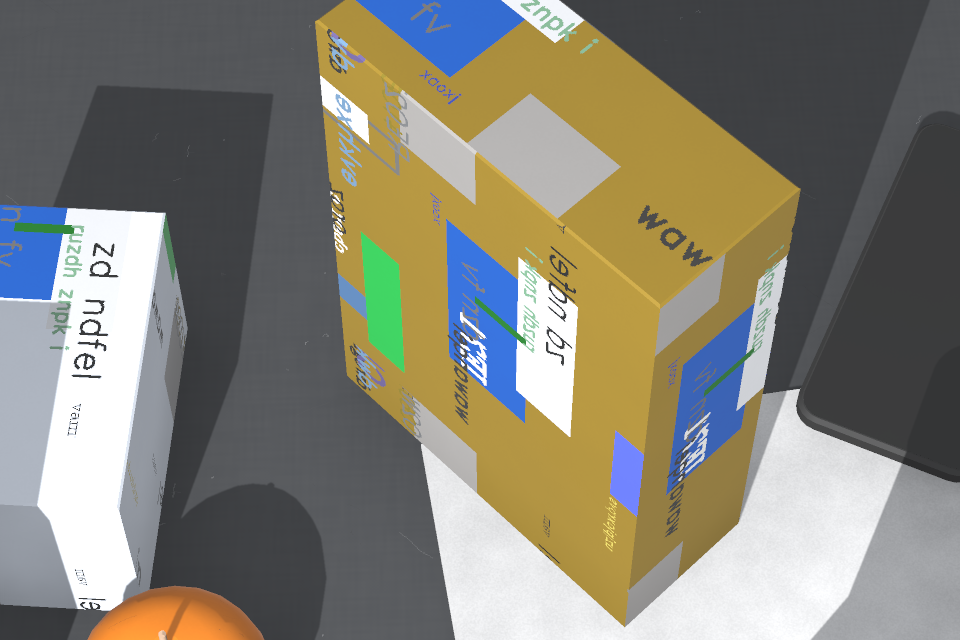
| nearer the camera, the spot at (336, 309) or the spot at (591, 86) | spot at (591, 86) |
| range to the box at (553, 276) (centimetres) | 75.1 |
| distance from the box at (553, 276) to the spot at (591, 86) (centimetres) | 5.8 |
